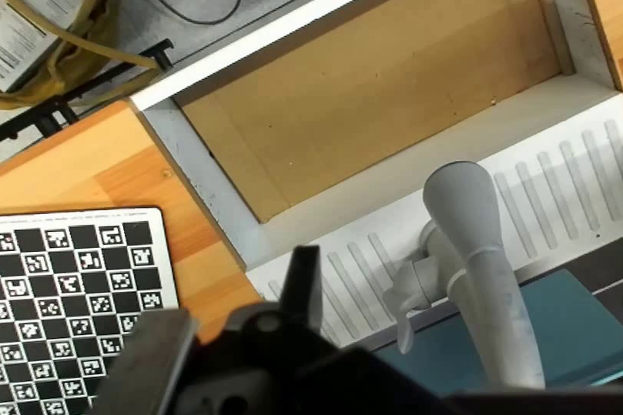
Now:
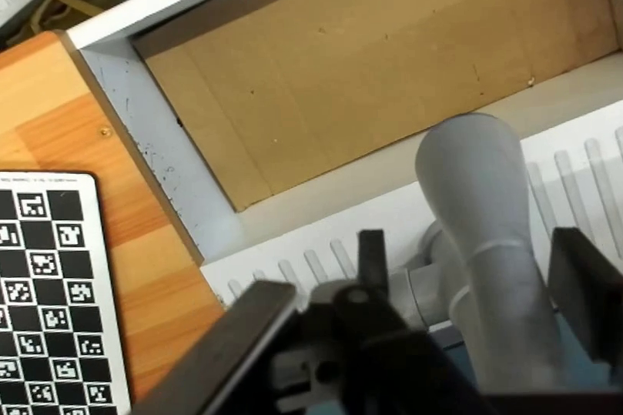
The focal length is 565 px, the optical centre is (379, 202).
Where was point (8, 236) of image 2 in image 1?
[92, 261]
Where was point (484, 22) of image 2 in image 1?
[454, 58]
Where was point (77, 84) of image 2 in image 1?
[143, 139]
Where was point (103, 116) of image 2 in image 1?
[165, 162]
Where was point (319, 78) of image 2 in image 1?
[323, 110]
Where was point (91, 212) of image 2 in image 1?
[158, 237]
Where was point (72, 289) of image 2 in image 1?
[144, 298]
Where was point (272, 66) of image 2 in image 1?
[285, 104]
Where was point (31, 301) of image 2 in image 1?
[111, 311]
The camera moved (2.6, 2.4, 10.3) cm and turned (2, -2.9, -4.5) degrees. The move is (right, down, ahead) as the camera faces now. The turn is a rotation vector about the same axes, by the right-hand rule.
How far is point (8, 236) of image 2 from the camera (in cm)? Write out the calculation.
In image 1: (92, 261)
Lens distortion: small
Corrected for the turn = (92, 261) rotated by (-2, 2.9, 4.5) degrees = (122, 258)
Shift in x = 122 - 8 = 114 px
Pixels from centre = 122 - 379 = -257 px
Depth = (focal length * move right - pixels from centre * move ahead) / shift = (565 * 2.6 - (-257) * 10.3) / 114 = (1469 - (-2647.1)) / 114 = 4116.1 / 114 = 36.1 cm
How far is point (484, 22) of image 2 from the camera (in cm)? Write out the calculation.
In image 1: (454, 58)
Lens distortion: small
Corrected for the turn = (454, 58) rotated by (-2, 2.9, 4.5) degrees = (493, 85)
Shift in y = 85 - 22 = 63 px
Pixels from centre = 85 - 202 = -117 px
Depth = (focal length * move down - pixels from centre * move ahead) / shift = (565 * 2.4 - (-117) * 10.3) / 63 = (1356 - (-1205.1)) / 63 = 2561.1 / 63 = 40.7 cm
